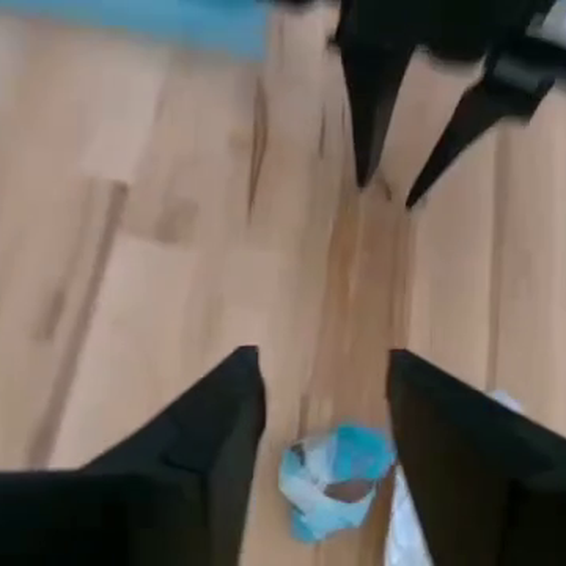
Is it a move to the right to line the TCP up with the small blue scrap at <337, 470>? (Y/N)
Y.
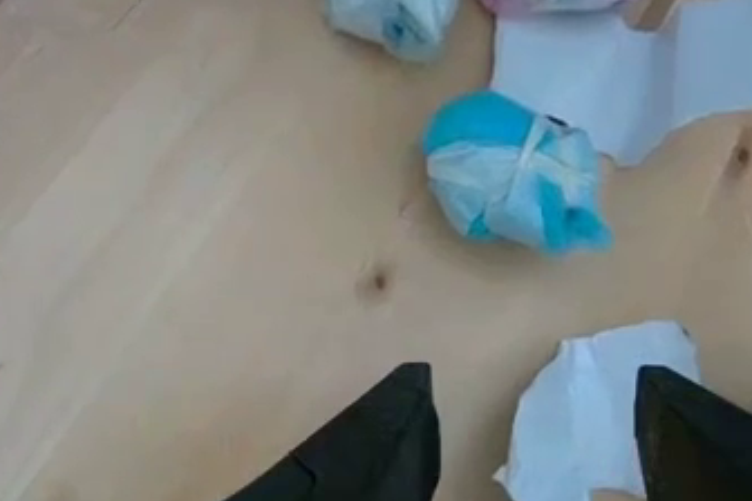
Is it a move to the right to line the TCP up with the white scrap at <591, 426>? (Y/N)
Y.
